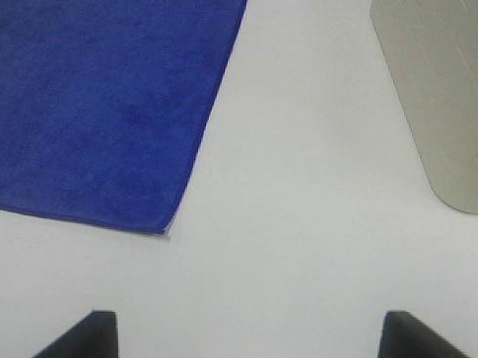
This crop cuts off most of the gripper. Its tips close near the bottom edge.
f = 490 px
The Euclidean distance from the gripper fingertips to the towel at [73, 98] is 398 mm.
